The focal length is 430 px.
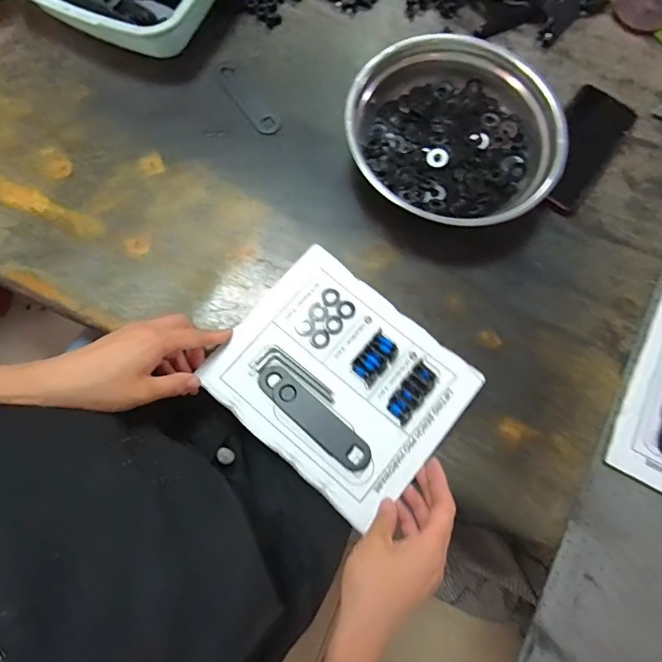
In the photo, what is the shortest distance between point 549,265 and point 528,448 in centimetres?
20.0

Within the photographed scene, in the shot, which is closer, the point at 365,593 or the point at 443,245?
the point at 365,593

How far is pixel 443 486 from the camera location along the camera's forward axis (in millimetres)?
379

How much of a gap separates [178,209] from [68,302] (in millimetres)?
150

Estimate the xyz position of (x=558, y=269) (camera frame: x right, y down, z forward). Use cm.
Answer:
(25.0, -6.8, 47.5)

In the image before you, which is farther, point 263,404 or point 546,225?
point 546,225

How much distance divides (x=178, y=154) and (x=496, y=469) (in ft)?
1.584

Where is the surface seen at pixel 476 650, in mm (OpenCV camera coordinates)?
(333, 729, 986)

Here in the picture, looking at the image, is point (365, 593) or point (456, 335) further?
point (456, 335)

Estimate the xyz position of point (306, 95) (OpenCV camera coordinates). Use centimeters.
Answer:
(-2.9, -28.3, 52.0)

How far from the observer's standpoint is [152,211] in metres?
0.476

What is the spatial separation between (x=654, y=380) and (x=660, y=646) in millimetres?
237

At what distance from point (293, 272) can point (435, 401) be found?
7.73 inches

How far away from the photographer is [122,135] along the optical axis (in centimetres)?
49.7

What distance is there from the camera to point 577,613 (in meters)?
0.389

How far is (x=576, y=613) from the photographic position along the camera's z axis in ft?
1.274

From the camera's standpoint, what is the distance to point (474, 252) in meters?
0.472

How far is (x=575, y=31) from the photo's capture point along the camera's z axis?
1.836 ft

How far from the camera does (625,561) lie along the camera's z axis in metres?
0.401

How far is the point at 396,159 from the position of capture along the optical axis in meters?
0.476

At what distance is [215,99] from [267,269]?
0.223 metres

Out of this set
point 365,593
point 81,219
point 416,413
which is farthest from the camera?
point 81,219

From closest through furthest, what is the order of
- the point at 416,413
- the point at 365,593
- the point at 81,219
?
the point at 365,593 → the point at 416,413 → the point at 81,219
